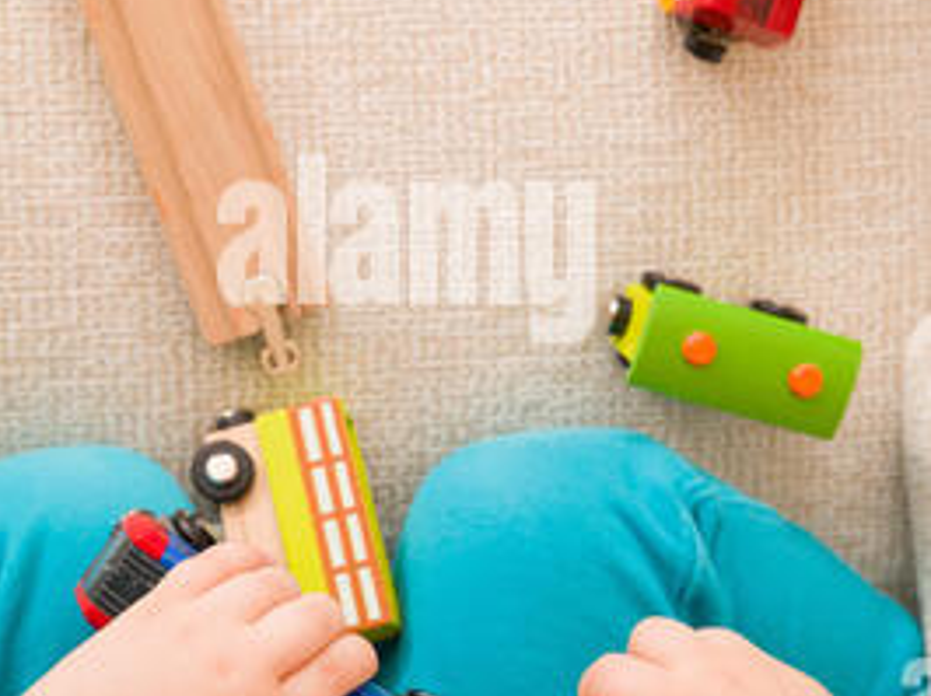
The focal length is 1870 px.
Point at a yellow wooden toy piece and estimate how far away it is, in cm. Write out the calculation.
Location: (306, 505)
Edge pixels: (239, 414), (397, 631)
Apparent size = √((397 − 239)² + (631 − 414)²) = 268 px
Actual size ≈ 8.0 cm
Depth = focal length × actual size / apparent size = 1870 × 8.0 / 268 = 55.8 cm
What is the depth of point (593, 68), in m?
0.60
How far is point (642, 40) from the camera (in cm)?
60.2
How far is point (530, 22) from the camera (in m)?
0.60
